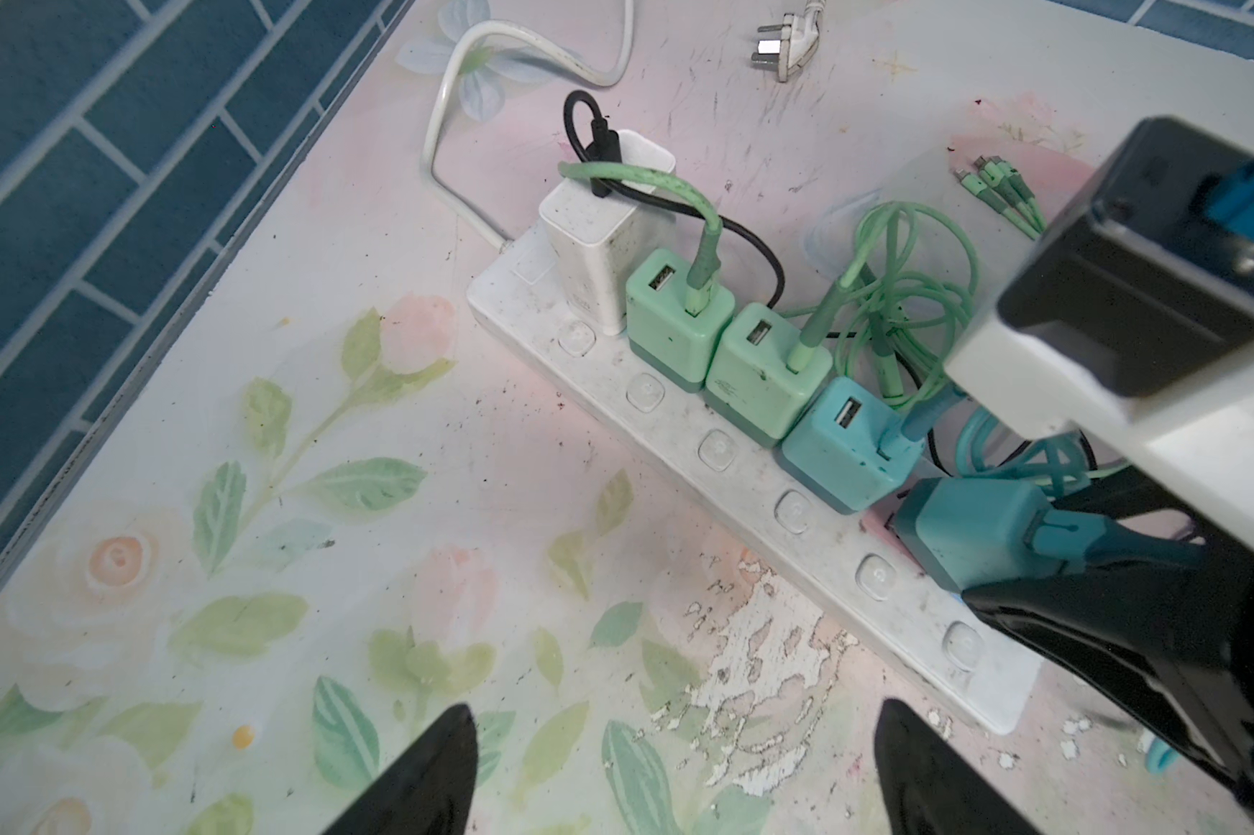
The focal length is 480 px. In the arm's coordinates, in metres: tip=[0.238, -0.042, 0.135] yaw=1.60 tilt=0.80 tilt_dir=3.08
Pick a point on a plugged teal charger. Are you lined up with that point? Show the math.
Plugged teal charger: at (843, 444)
Where the gripper would land if lowered straight down: (640, 665)
Offset right in the image ≈ 0.070 m
Offset up in the image ≈ 0.073 m
Image right, in the arm's axes = (cos(yaw), sin(yaw)) = (cos(1.60), sin(1.60)) = (-0.029, 1.000)
Image up, in the arm's axes = (-sin(yaw), cos(yaw)) = (-1.000, -0.029)
Move = offset right × image right + offset up × image up = 0.070 × (-0.029, 1.000) + 0.073 × (-1.000, -0.029) = (-0.075, 0.068) m
New position = tip + move = (0.238, -0.042) + (-0.075, 0.068) = (0.163, 0.026) m
Distance to move = √((-0.075)² + 0.068²) = 0.101 m
Lined up (within 0.02 m)? 0.101 ≥ 0.02, so no
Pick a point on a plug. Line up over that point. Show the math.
Plug: at (971, 528)
Where the gripper would land if lowered straight down: (640, 665)
Offset right in the image ≈ 0.107 m
Offset up in the image ≈ 0.043 m
Image right, in the arm's axes = (cos(yaw), sin(yaw)) = (cos(1.60), sin(1.60)) = (-0.029, 1.000)
Image up, in the arm's axes = (-sin(yaw), cos(yaw)) = (-1.000, -0.029)
Move = offset right × image right + offset up × image up = 0.107 × (-0.029, 1.000) + 0.043 × (-1.000, -0.029) = (-0.046, 0.106) m
New position = tip + move = (0.238, -0.042) + (-0.046, 0.106) = (0.192, 0.064) m
Distance to move = √((-0.046)² + 0.106²) = 0.116 m
Lined up already (within 0.02 m)? 0.116 ≥ 0.02, so no
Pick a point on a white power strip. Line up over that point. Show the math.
White power strip: at (673, 451)
Where the gripper would land if lowered straight down: (640, 665)
Offset right in the image ≈ 0.013 m
Offset up in the image ≈ 0.085 m
Image right, in the arm's axes = (cos(yaw), sin(yaw)) = (cos(1.60), sin(1.60)) = (-0.029, 1.000)
Image up, in the arm's axes = (-sin(yaw), cos(yaw)) = (-1.000, -0.029)
Move = offset right × image right + offset up × image up = 0.013 × (-0.029, 1.000) + 0.085 × (-1.000, -0.029) = (-0.085, 0.011) m
New position = tip + move = (0.238, -0.042) + (-0.085, 0.011) = (0.153, -0.031) m
Distance to move = √((-0.085)² + 0.011²) = 0.086 m
Lined up already (within 0.02 m)? 0.086 ≥ 0.02, so no
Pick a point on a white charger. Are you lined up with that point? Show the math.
White charger: at (597, 226)
Where the gripper would land if lowered straight down: (640, 665)
Offset right in the image ≈ -0.022 m
Offset up in the image ≈ 0.154 m
Image right, in the arm's axes = (cos(yaw), sin(yaw)) = (cos(1.60), sin(1.60)) = (-0.029, 1.000)
Image up, in the arm's axes = (-sin(yaw), cos(yaw)) = (-1.000, -0.029)
Move = offset right × image right + offset up × image up = -0.022 × (-0.029, 1.000) + 0.154 × (-1.000, -0.029) = (-0.153, -0.026) m
New position = tip + move = (0.238, -0.042) + (-0.153, -0.026) = (0.085, -0.068) m
Distance to move = √((-0.153)² + (-0.026)²) = 0.155 m
Lined up (within 0.02 m)? 0.155 ≥ 0.02, so no
